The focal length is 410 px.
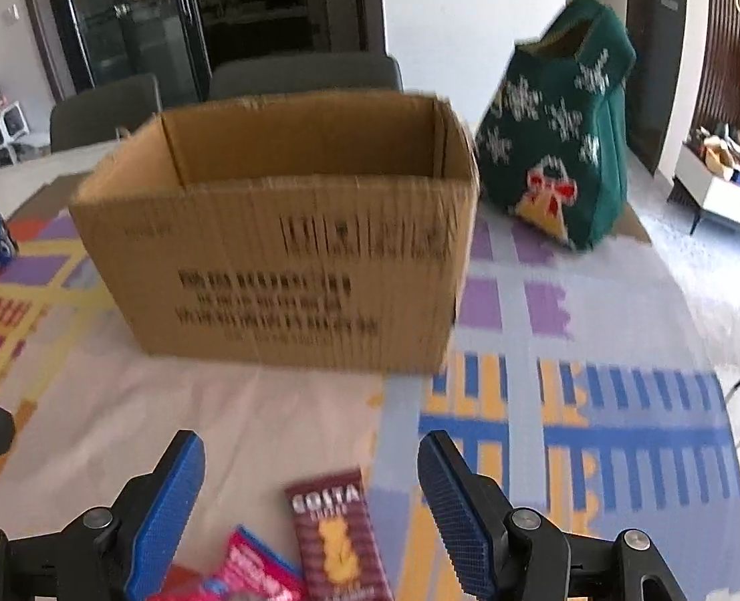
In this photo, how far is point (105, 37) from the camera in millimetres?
1278

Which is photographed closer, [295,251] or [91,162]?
[295,251]

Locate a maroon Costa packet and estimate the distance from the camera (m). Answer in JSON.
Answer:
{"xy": [339, 553], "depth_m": 0.186}

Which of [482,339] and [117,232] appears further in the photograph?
[482,339]

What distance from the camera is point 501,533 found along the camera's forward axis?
0.229ft

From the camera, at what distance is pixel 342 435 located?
0.249m

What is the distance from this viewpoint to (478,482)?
86 millimetres

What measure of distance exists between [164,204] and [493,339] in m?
0.244

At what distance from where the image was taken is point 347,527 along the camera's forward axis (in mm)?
197

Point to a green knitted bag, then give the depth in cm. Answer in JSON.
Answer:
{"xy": [565, 146], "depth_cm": 32.5}

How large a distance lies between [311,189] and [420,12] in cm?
126.2

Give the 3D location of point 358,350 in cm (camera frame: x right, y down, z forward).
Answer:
(-0.7, 3.2, 26.3)

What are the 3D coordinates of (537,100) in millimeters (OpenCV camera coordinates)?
(156, -179, 319)

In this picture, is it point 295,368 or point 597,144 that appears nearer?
point 295,368

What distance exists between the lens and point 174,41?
4.300 ft

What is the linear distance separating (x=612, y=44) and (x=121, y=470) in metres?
0.531

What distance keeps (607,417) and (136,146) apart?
0.397m

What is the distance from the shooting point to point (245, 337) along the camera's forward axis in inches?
10.27

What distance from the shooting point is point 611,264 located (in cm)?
36.9
